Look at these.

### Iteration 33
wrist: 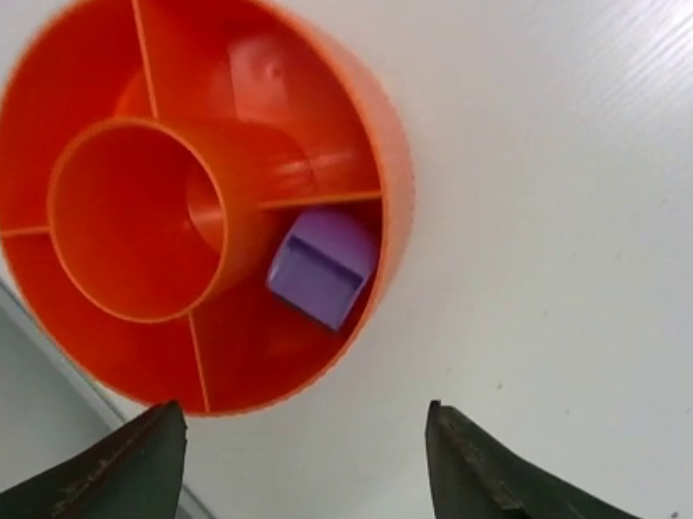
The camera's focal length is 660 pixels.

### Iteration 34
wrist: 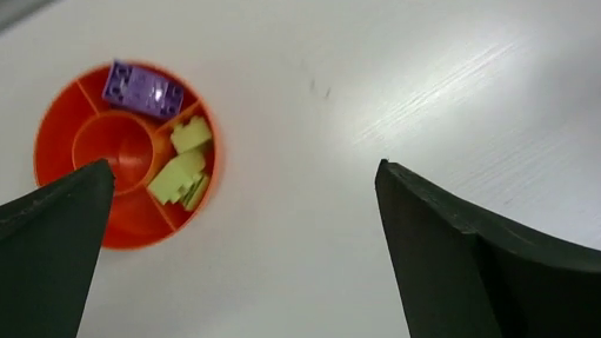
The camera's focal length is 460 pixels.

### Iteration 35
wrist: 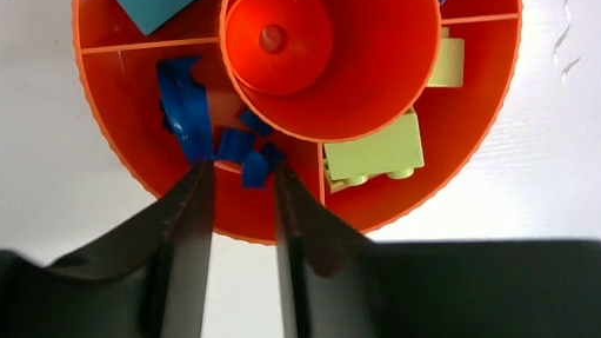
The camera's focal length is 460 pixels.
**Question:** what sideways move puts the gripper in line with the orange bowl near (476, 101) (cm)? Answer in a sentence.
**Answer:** The TCP must translate sideways to align with the orange bowl near (476, 101), by 8.7 cm right.

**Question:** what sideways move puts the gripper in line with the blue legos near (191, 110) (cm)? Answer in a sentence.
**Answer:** I need to move sideways to line up with the blue legos near (191, 110), and the move is 2.3 cm left.

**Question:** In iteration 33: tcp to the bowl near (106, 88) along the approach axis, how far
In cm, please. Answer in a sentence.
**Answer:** The axial distance from the jaws to the bowl near (106, 88) is 15.1 cm.

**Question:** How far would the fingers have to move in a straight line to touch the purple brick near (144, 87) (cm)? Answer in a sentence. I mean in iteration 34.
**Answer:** The purple brick near (144, 87) lies roughly 23.9 cm from the fingertips.

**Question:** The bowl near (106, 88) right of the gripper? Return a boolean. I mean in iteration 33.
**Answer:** False

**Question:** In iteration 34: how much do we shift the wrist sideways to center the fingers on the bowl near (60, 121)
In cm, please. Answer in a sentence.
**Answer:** Measured left/right from the fingertips, the bowl near (60, 121) sits 16.2 cm left.

